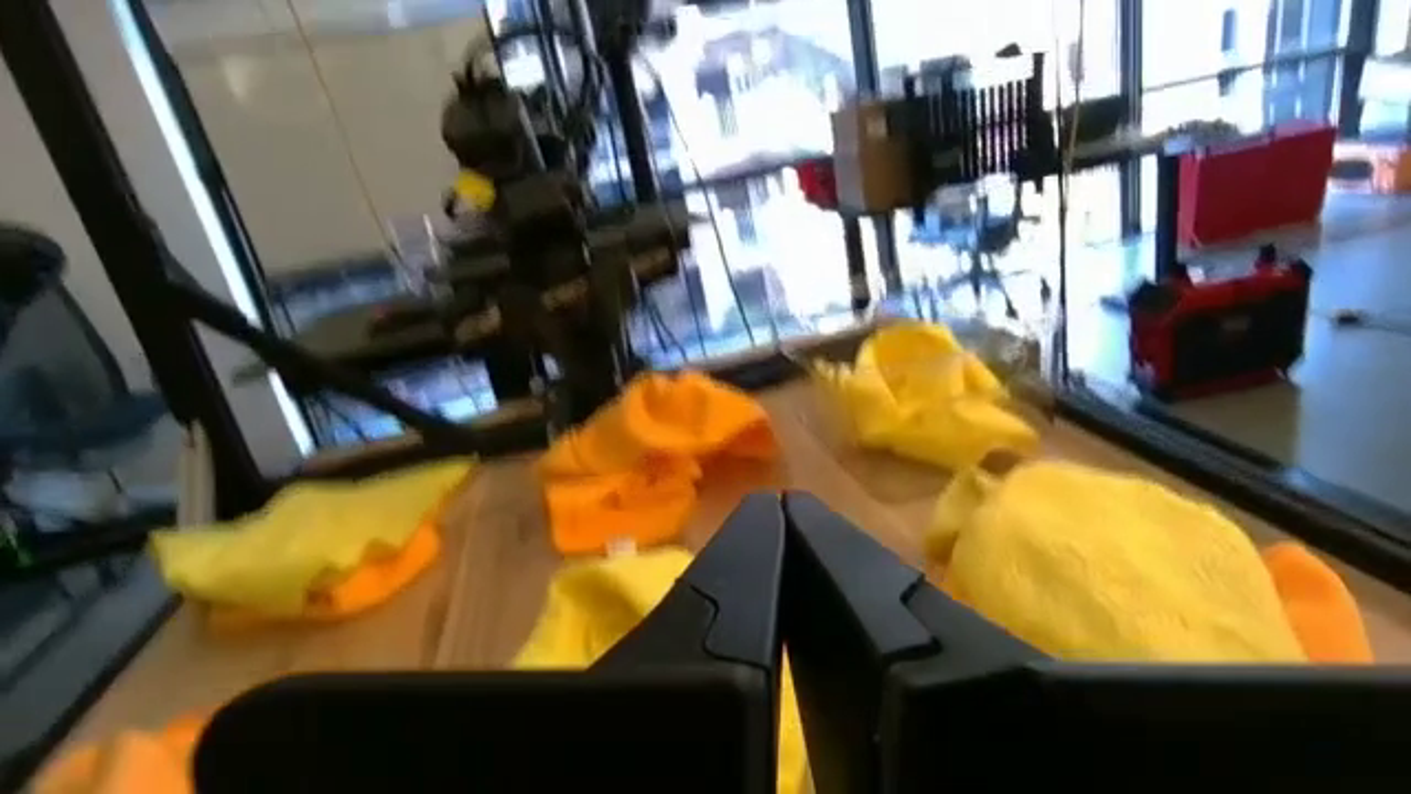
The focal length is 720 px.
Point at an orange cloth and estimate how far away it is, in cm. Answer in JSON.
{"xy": [1319, 605], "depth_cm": 31.9}
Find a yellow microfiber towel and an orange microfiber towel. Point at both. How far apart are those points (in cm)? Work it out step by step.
Yellow microfiber towel: at (918, 393), depth ≈ 56.8 cm
Orange microfiber towel: at (625, 466), depth ≈ 57.1 cm
Difference in the image plane ≈ 24.1 cm
Depth difference = 57.1 − 56.8 = 0.3 cm
Distance = √(difference in the image plane² + depth difference²) = √(24.1² + 0.3²) = 24.1 cm
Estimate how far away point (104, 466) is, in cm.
236.6
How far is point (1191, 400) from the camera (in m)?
2.464
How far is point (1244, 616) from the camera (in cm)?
30.5
